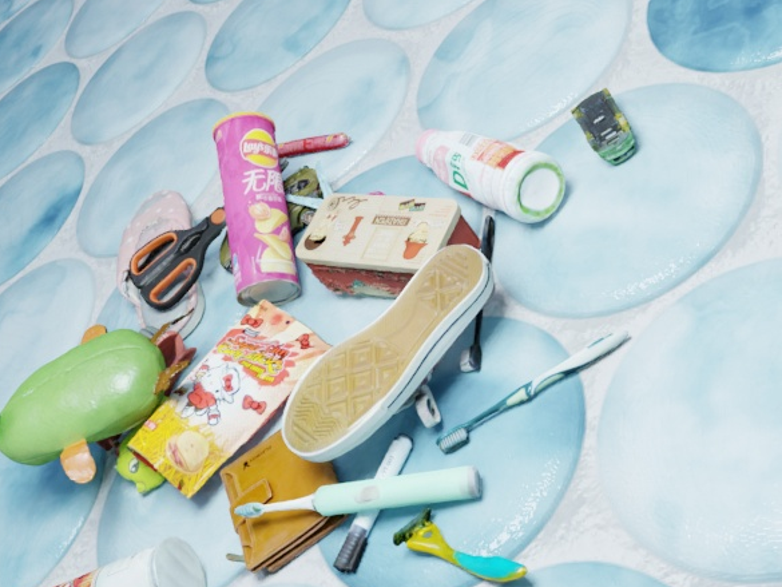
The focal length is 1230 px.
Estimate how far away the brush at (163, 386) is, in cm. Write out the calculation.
Edge pixels: (103, 326), (103, 449)
True size parallel to the image plane ≈ 13.3 cm
Size in pixels = 449 - 326 = 123 px
Depth = focal length * true size / size in pixels = 1230 * 13.3 / 123 = 133.0 cm
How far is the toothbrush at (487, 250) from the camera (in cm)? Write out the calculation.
Edge pixels: (493, 209), (467, 372)
True size parallel to the image plane ≈ 15.4 cm
Size in pixels = sqrt((493 - 467)^2 + (372 - 209)^2) = 165 px
Depth = focal length * true size / size in pixels = 1230 * 15.4 / 165 = 114.8 cm
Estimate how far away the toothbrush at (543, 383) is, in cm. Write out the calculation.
Edge pixels: (439, 448), (626, 331)
True size parallel to the image plane ≈ 18.6 cm
Size in pixels = sqrt((626 - 439)^2 + (448 - 331)^2) = 221 px
Depth = focal length * true size / size in pixels = 1230 * 18.6 / 221 = 103.5 cm
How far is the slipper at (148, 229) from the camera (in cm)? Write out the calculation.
Edge pixels: (162, 190), (184, 337)
True size parallel to the image plane ≈ 17.8 cm
Size in pixels = sqrt((184 - 162)^2 + (337 - 190)^2) = 149 px
Depth = focal length * true size / size in pixels = 1230 * 17.8 / 149 = 146.9 cm
